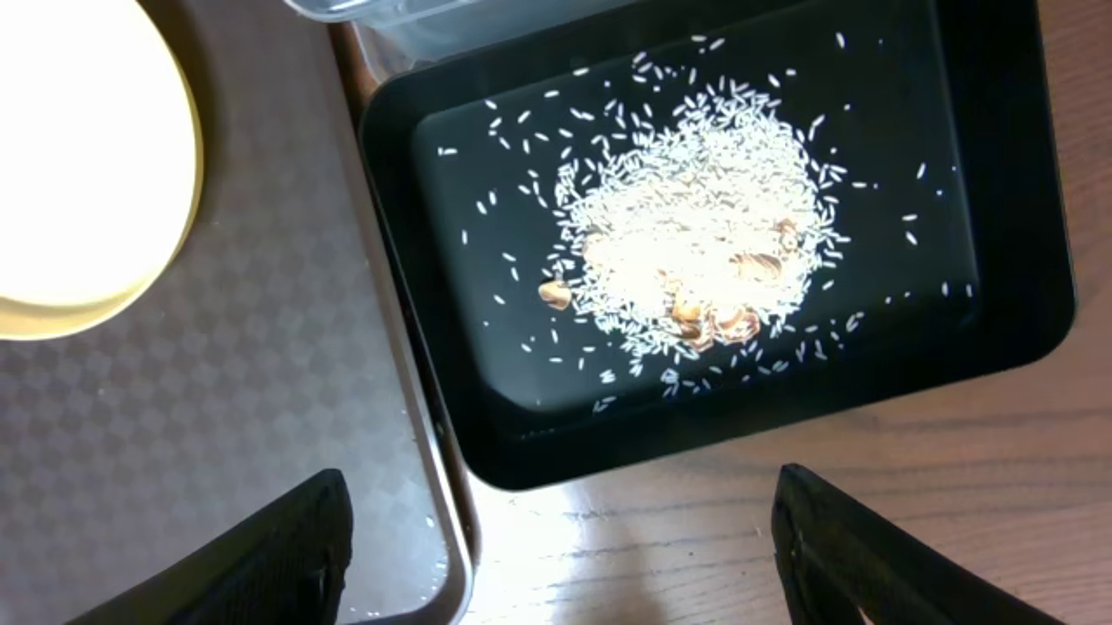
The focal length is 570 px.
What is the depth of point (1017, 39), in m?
0.23
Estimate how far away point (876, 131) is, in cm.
26.2
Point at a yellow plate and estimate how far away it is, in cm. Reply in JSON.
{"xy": [101, 165], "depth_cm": 27.0}
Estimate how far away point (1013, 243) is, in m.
0.25
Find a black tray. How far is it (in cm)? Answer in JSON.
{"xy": [935, 75], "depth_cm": 25.8}
